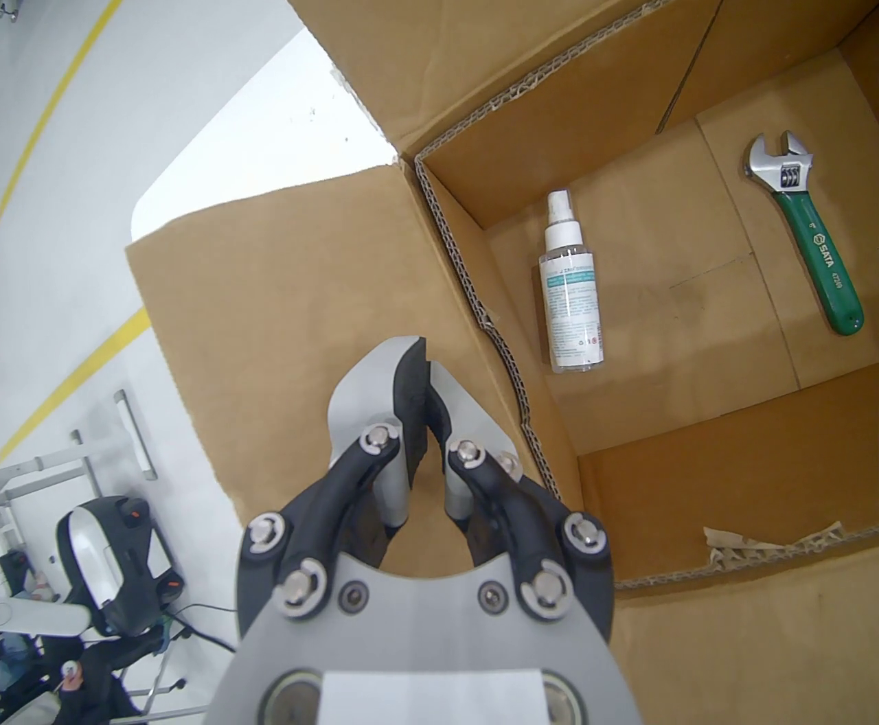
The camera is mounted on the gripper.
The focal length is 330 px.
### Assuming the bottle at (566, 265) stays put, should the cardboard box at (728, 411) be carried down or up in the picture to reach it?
up

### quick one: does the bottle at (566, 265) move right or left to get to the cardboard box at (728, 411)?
right

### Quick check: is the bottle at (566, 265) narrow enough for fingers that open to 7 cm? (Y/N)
Y.

